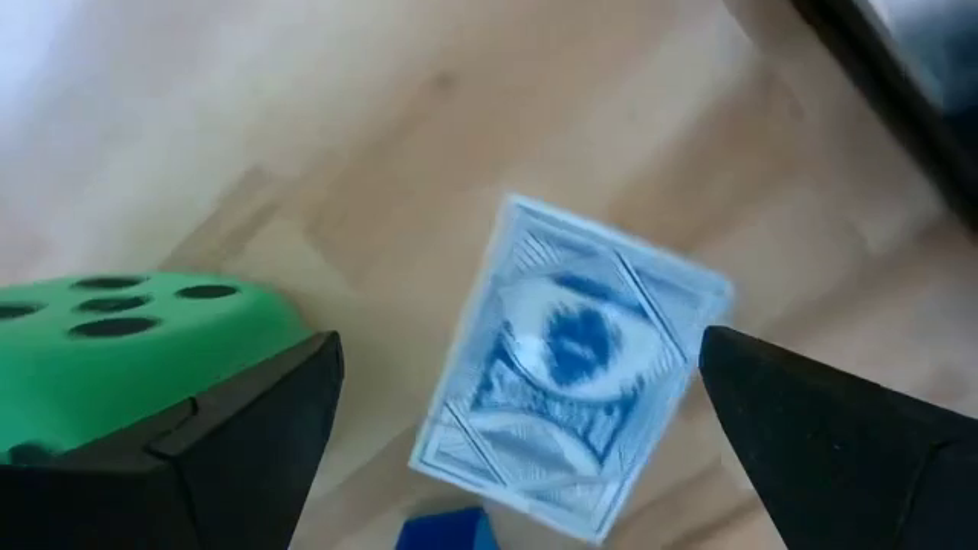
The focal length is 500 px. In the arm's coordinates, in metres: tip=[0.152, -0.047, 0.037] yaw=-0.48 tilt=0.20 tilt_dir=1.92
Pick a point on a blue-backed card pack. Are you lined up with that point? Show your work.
Blue-backed card pack: pixel (569, 364)
Where the gripper would land: (541, 311)
Error right in the picture ~ 0.008 m
Error up in the picture ~ -0.016 m
Picture right, in the arm's axes = (cos(yaw), sin(yaw)) = (cos(-0.48), sin(-0.48)) = (0.887, -0.462)
Picture up, in the arm's axes = (-sin(yaw), cos(yaw)) = (0.462, 0.887)
Move = error right * picture right + error up * picture up = 0.008 * (0.887, -0.462) + (-0.016) * (0.462, 0.887) = (0.000, -0.018) m
Target = tip + move = (0.152, -0.047) + (0.000, -0.018) = (0.152, -0.065) m
Distance to move = sqrt(0.000**2 + (-0.018)**2) = 0.018 m
Lined up (within 0.02 m)? 0.018 < 0.02, so yes
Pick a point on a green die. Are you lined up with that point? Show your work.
Green die: pixel (130, 342)
Where the gripper would land: (541, 311)
Error right in the picture ~ -0.085 m
Error up in the picture ~ 0.003 m
Picture right, in the arm's axes = (cos(yaw), sin(yaw)) = (cos(-0.48), sin(-0.48)) = (0.887, -0.462)
Picture up, in the arm's axes = (-sin(yaw), cos(yaw)) = (0.462, 0.887)
Move = error right * picture right + error up * picture up = -0.085 * (0.887, -0.462) + 0.003 * (0.462, 0.887) = (-0.074, 0.042) m
Target = tip + move = (0.152, -0.047) + (-0.074, 0.042) = (0.078, -0.005) m
Distance to move = sqrt((-0.074)**2 + 0.042**2) = 0.085 m
Lined up (within 0.02 m)? 0.085 >= 0.02, so no
